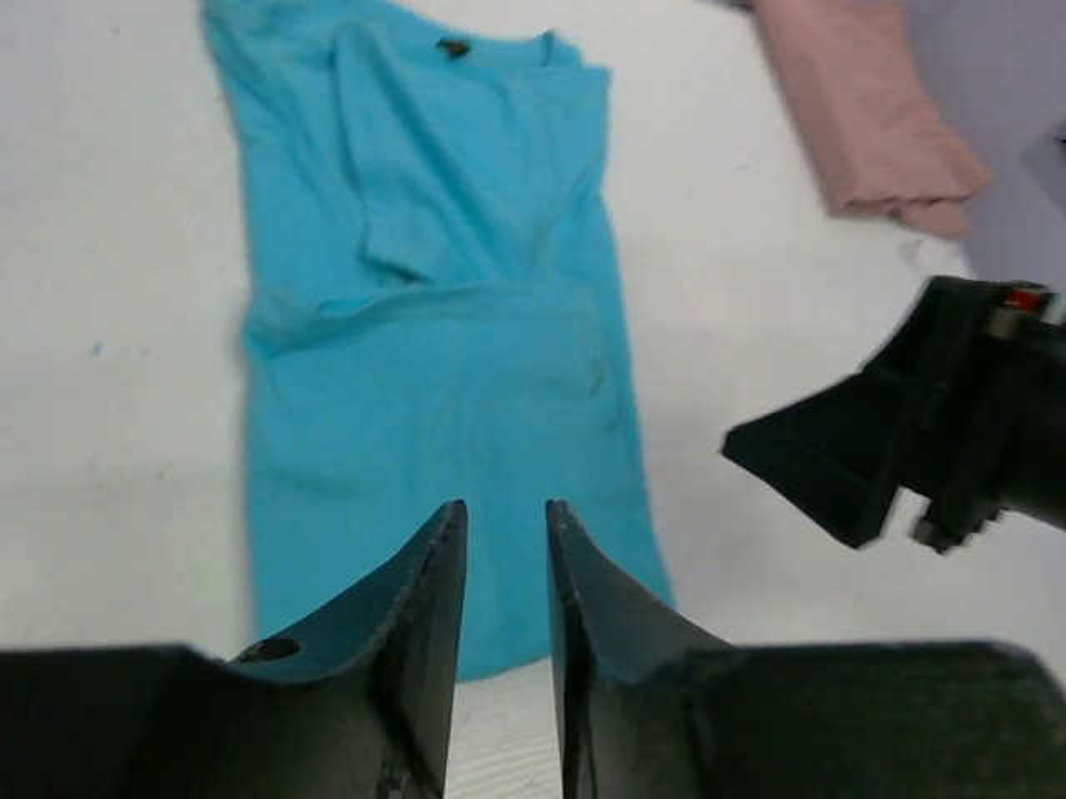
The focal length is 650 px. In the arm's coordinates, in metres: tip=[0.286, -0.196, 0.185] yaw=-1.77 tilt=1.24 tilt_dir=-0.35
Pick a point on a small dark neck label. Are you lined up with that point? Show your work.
Small dark neck label: pixel (452, 47)
Spot straight below the gripper: (364, 582)
Gap right in the picture ≈ 0.022 m
Gap up in the picture ≈ 0.344 m
Picture right, in the arm's axes = (cos(yaw), sin(yaw)) = (cos(-1.77), sin(-1.77)) = (-0.198, -0.980)
Picture up, in the arm's axes = (-sin(yaw), cos(yaw)) = (0.980, -0.198)
Move = gap right * picture right + gap up * picture up = 0.022 * (-0.198, -0.980) + 0.344 * (0.980, -0.198) = (0.333, -0.090) m
Target = tip + move = (0.286, -0.196) + (0.333, -0.090) = (0.619, -0.286) m
Distance to move = sqrt(0.333^2 + (-0.090)^2) = 0.345 m
Lined up (within 0.02 m)? 0.345 >= 0.02, so no
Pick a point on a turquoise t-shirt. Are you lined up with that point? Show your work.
Turquoise t-shirt: pixel (433, 383)
Spot straight below the gripper: (364, 582)
Gap right in the picture ≈ 0.026 m
Gap up in the picture ≈ 0.101 m
Picture right, in the arm's axes = (cos(yaw), sin(yaw)) = (cos(-1.77), sin(-1.77)) = (-0.198, -0.980)
Picture up, in the arm's axes = (-sin(yaw), cos(yaw)) = (0.980, -0.198)
Move = gap right * picture right + gap up * picture up = 0.026 * (-0.198, -0.980) + 0.101 * (0.980, -0.198) = (0.094, -0.045) m
Target = tip + move = (0.286, -0.196) + (0.094, -0.045) = (0.380, -0.241) m
Distance to move = sqrt(0.094^2 + (-0.045)^2) = 0.104 m
Lined up (within 0.02 m)? 0.104 >= 0.02, so no
